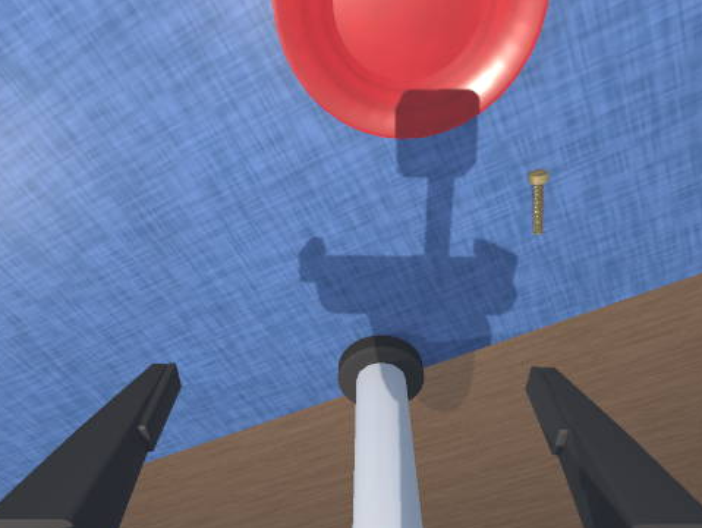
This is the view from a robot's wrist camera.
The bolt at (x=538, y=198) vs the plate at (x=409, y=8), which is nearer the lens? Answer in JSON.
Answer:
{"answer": "plate"}
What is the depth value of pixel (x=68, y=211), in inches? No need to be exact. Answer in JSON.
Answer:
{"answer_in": 16}
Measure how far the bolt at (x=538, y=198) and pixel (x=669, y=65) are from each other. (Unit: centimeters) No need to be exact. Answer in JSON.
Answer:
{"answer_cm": 13}
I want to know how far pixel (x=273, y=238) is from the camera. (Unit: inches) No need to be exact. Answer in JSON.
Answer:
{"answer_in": 17}
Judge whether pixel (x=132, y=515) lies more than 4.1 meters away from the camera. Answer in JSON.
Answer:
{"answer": false}
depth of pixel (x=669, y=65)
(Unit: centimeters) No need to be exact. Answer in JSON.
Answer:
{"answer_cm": 34}
